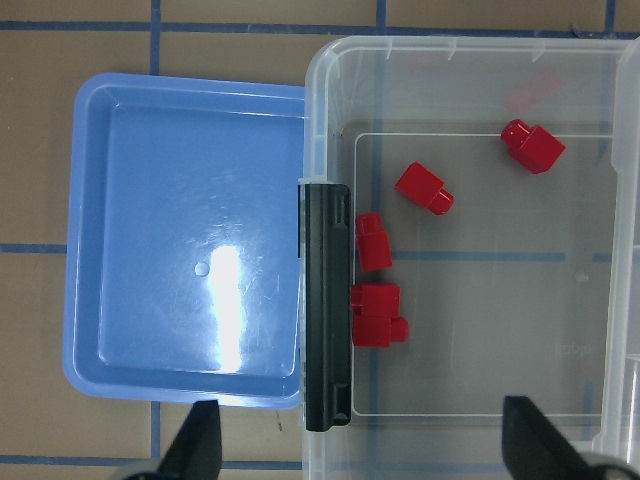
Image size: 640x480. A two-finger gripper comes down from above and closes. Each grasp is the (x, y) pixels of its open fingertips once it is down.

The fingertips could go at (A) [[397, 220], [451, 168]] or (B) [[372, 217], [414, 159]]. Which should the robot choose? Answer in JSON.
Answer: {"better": "A", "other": "blocked"}

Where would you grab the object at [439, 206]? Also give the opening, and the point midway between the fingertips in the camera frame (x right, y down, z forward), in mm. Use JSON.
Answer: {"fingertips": [[407, 212], [438, 170]], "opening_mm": 54, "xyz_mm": [106, -53, 489]}

